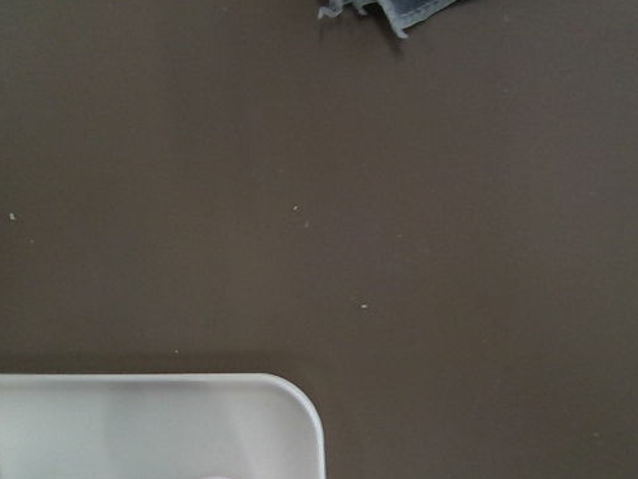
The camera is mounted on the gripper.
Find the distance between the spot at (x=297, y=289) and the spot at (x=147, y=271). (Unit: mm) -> 87 millimeters.
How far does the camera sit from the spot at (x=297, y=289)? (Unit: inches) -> 12.2 inches.
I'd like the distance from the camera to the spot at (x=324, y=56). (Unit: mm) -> 300 millimeters.
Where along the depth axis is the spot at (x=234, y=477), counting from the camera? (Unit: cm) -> 32.3 centimeters.
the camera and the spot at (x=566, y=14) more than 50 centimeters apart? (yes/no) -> No.
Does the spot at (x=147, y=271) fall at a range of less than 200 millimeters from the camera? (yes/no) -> No.
